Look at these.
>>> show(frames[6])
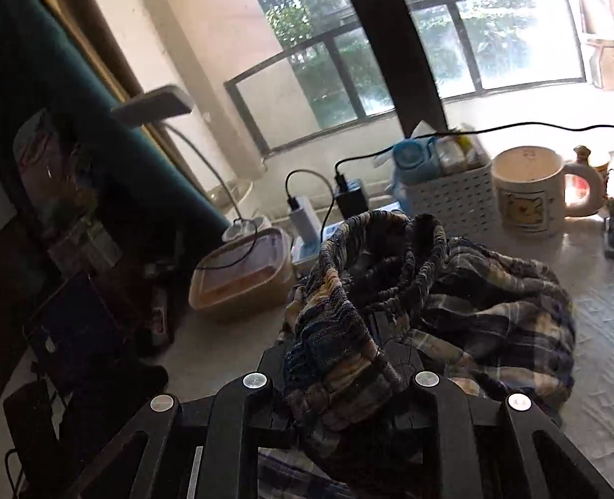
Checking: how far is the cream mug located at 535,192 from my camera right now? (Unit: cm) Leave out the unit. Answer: 24
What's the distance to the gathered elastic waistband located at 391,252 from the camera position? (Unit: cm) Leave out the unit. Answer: 15
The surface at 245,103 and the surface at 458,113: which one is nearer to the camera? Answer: surface at 458,113
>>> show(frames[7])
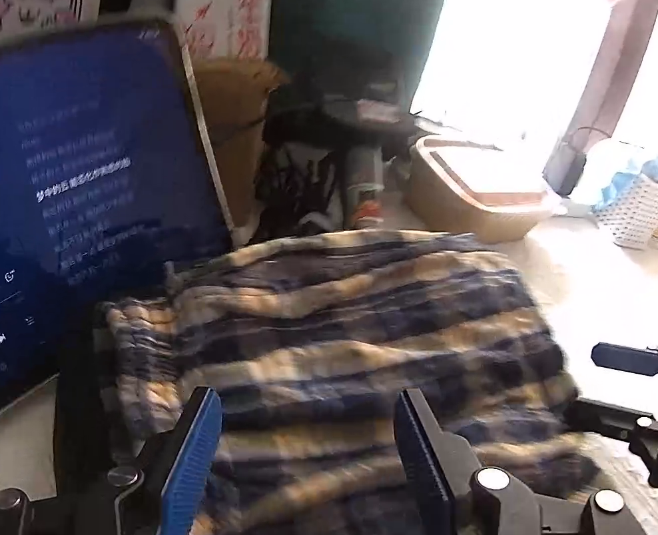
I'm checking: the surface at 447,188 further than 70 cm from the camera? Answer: no
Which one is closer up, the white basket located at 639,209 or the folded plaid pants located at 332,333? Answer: folded plaid pants
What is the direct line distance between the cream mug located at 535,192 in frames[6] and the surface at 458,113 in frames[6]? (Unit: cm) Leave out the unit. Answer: 161
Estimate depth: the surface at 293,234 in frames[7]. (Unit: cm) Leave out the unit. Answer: 29
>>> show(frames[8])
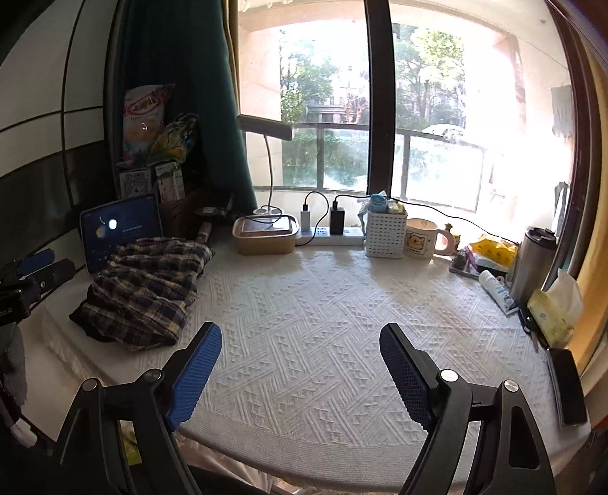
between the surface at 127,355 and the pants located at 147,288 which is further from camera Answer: pants located at 147,288
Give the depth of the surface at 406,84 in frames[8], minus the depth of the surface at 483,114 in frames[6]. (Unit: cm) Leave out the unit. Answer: -82
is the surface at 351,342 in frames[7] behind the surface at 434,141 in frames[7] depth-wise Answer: no
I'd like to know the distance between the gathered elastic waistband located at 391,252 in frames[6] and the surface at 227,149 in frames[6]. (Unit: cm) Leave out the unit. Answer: 207
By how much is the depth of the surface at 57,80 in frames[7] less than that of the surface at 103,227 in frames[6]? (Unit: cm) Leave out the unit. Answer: 33
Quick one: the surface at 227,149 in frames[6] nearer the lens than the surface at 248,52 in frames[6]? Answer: no
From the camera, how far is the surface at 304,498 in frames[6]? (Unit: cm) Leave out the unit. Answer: 19
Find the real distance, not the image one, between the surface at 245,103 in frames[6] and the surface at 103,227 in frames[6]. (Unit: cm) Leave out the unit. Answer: 176
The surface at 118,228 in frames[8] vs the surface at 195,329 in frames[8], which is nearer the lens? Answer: surface at 195,329 in frames[8]
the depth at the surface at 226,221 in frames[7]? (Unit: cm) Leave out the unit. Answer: 25
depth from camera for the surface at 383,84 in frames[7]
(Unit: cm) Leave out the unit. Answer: 35
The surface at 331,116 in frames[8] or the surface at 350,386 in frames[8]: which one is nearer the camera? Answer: surface at 350,386 in frames[8]
